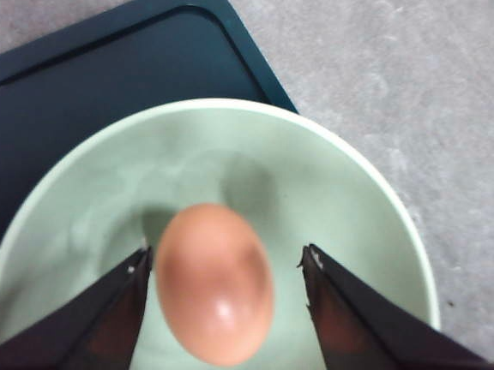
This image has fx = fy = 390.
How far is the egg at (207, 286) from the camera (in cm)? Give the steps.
Actual size ~ 3.8 cm
Endpoints: (159, 298), (269, 272)
Apparent size = sqrt((269 - 159)**2 + (298 - 272)**2) = 113 px
Distance = focal length * actual size / apparent size = 390 * 3.8 / 113 = 13.1 cm
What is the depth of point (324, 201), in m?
0.15
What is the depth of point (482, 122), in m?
0.22
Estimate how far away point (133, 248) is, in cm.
16.5
